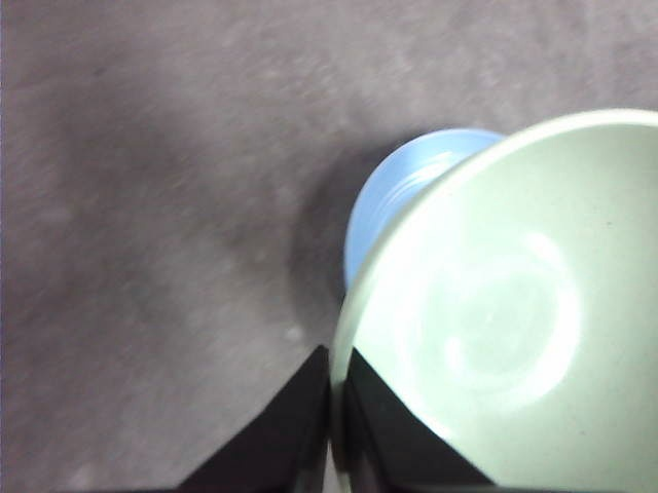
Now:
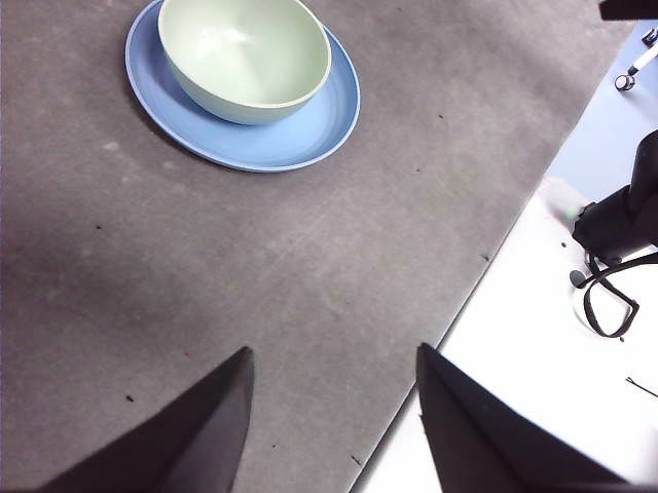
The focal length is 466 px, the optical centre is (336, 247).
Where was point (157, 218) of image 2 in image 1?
hidden
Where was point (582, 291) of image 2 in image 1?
out of view
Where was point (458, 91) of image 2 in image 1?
out of view
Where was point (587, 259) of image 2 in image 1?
out of view
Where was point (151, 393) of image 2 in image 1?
out of view
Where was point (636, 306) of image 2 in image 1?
out of view
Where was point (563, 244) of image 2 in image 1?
out of view
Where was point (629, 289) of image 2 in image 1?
out of view
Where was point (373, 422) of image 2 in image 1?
out of view
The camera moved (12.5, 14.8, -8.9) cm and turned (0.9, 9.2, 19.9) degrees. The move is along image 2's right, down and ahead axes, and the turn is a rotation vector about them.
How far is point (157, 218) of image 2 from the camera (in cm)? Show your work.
In image 1: hidden, so can't triangulate
Depth ≈ 35.3 cm
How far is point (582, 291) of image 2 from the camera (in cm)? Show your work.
In image 1: out of view, so can't triangulate
Depth ≈ 47.0 cm
